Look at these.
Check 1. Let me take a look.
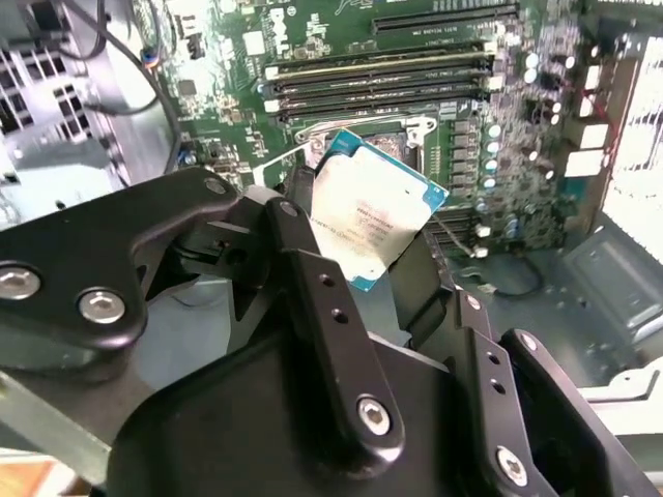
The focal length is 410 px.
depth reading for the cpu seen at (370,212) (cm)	15.1
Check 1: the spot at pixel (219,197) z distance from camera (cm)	10.6
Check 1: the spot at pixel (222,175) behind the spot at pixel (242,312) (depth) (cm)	21.1
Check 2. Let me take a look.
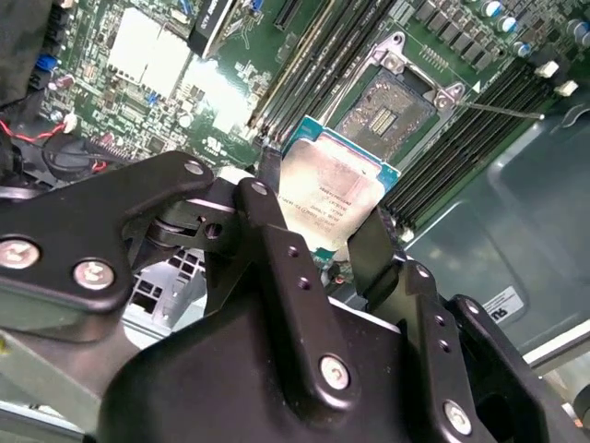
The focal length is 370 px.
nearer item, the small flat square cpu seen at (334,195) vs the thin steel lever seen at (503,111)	small flat square cpu
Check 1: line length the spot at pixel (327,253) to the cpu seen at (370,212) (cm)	2.3
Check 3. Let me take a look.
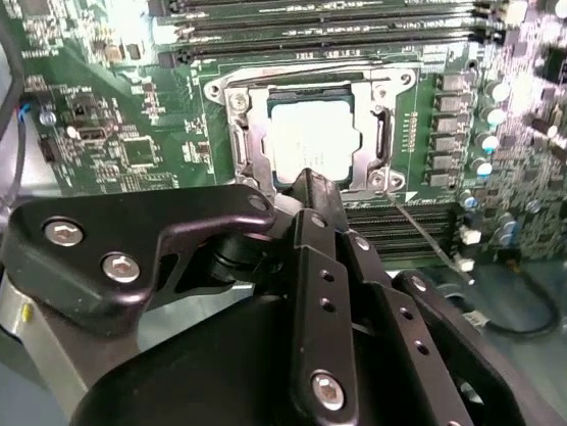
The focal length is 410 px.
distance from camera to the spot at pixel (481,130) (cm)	21.2
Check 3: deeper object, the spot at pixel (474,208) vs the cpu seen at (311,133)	spot at pixel (474,208)
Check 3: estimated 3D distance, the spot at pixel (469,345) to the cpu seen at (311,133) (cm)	13.0
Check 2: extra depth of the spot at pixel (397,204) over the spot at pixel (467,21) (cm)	7.5
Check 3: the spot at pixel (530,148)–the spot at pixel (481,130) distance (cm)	3.2
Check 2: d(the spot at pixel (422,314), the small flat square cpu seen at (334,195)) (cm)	6.8
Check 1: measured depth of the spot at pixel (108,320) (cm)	6.3
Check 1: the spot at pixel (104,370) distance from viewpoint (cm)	6.3
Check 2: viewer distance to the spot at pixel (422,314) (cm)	9.5
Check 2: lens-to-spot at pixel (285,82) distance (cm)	25.1
